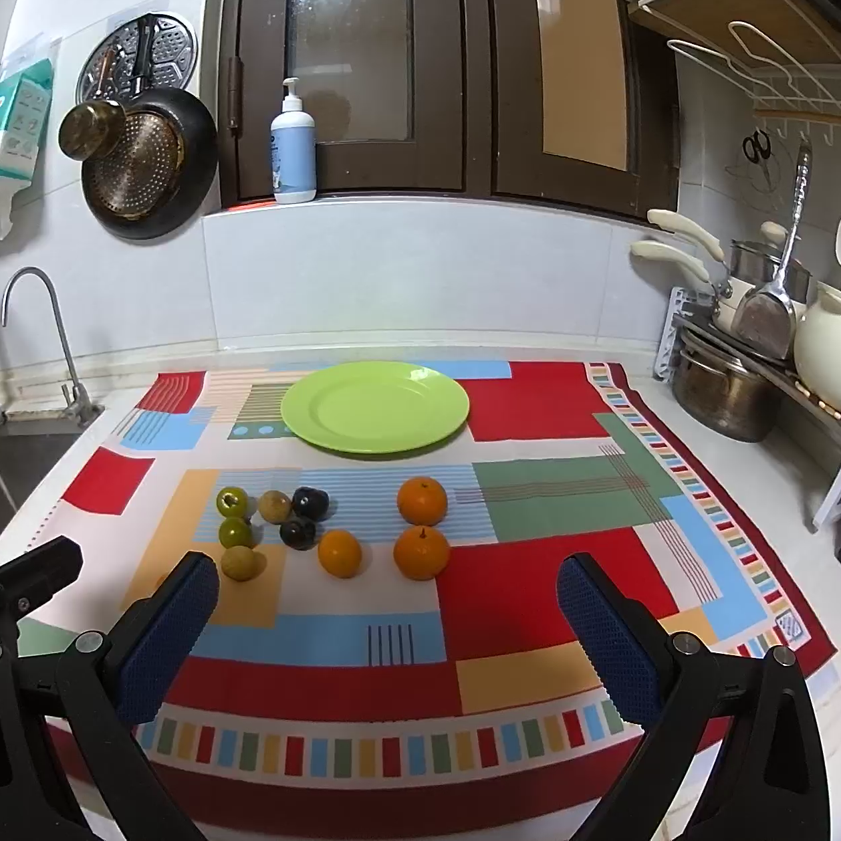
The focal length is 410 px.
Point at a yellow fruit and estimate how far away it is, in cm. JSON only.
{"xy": [339, 549], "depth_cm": 27.8}
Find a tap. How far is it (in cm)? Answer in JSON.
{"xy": [79, 404], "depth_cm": 48.5}
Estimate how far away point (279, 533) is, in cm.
30.5
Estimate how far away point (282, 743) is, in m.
0.18
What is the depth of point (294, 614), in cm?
25.7
